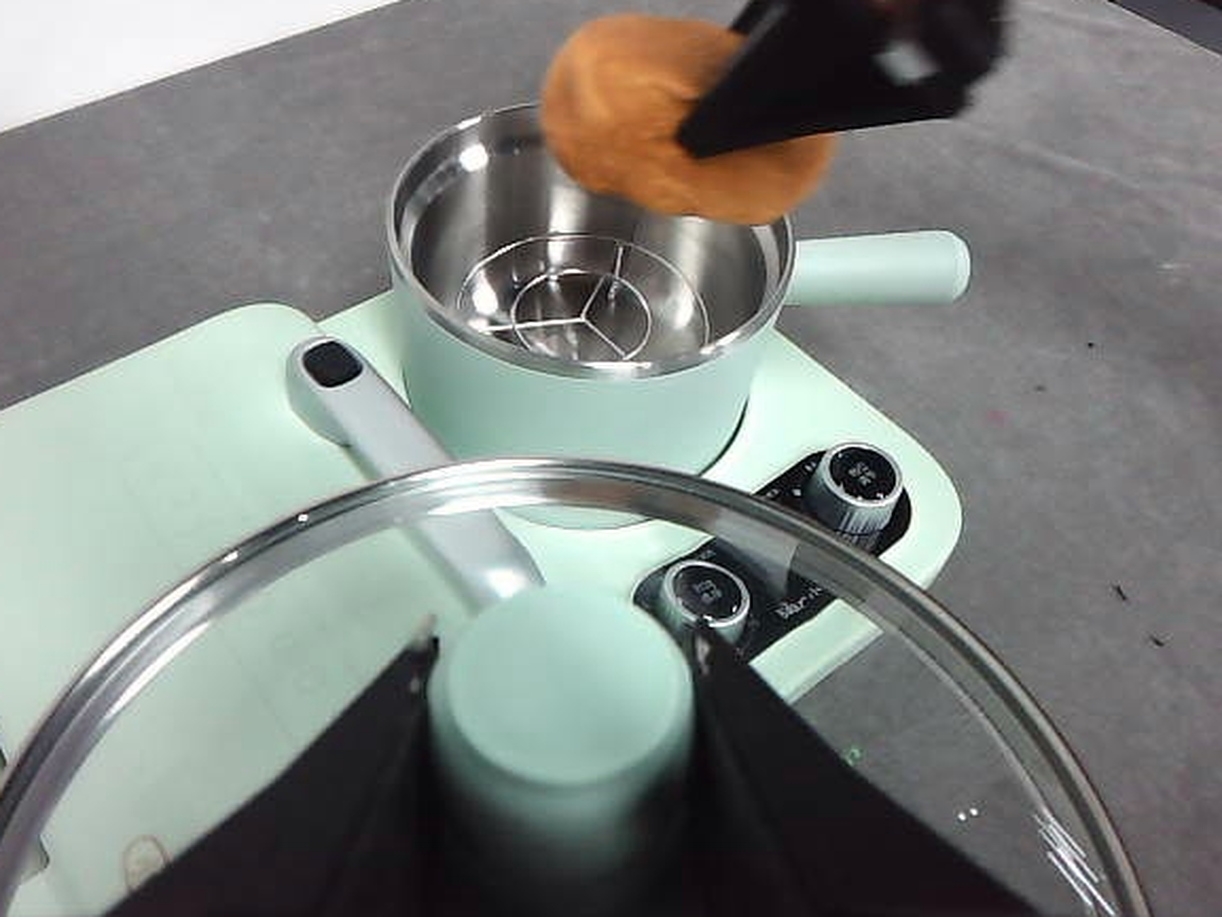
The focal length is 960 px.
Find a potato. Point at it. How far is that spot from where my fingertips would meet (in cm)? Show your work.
Where the fingertips would meet: pixel (570, 659), depth ≈ 12.3 cm
Potato: pixel (657, 115), depth ≈ 30.2 cm
Forward = object depth − fingertip depth = 30.2 − 12.3 = 17.9 cm
Right of the fingertips ≈ 2.9 cm
Down from the fingertips ≈ -12.8 cm
Straight-line distance = √(forward² + right² + down²) = √(17.9² + 2.9² + (-12.8)²) = 22.2 cm
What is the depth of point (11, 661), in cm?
30.2
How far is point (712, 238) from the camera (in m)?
0.40
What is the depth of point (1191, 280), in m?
0.59
